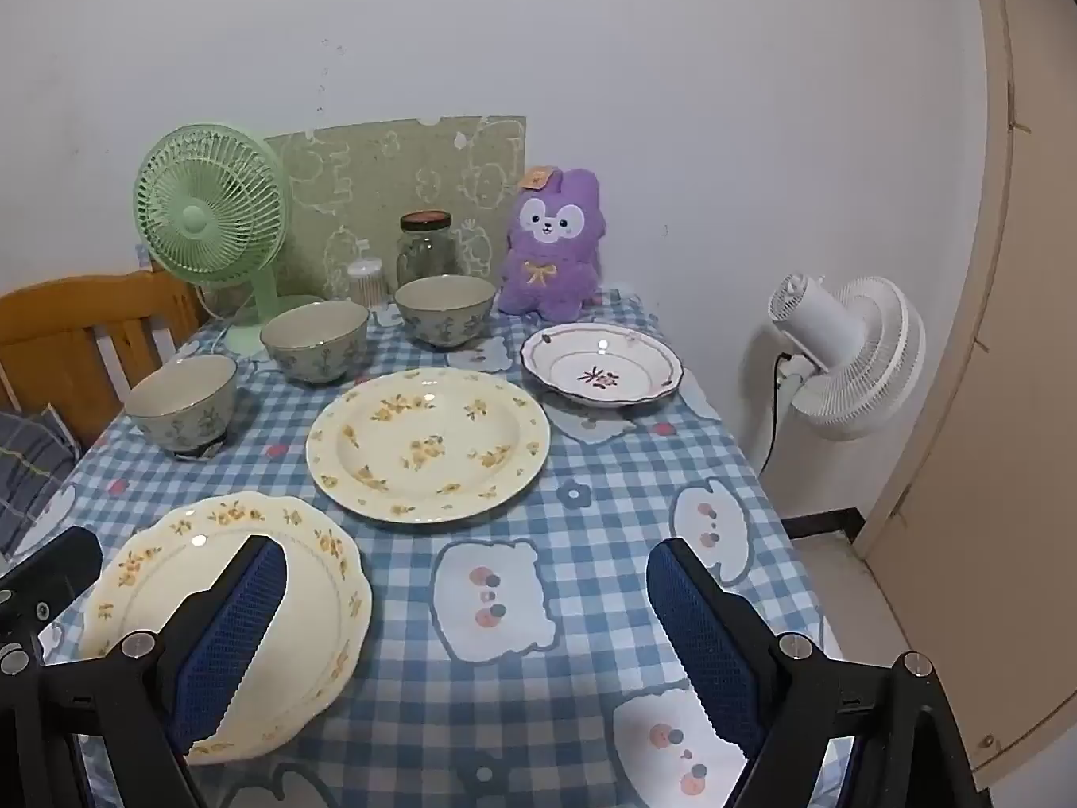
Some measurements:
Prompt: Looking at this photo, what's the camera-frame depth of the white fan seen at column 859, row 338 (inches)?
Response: 22.4 inches

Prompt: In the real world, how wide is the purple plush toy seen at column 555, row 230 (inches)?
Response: 4.8 inches

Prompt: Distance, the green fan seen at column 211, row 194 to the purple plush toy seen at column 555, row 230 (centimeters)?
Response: 43.7 centimeters

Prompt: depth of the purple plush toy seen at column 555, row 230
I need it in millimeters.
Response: 619 millimeters

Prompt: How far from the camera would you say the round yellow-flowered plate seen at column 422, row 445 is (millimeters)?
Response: 442 millimeters

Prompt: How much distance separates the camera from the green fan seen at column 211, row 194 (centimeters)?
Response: 46.0 centimeters

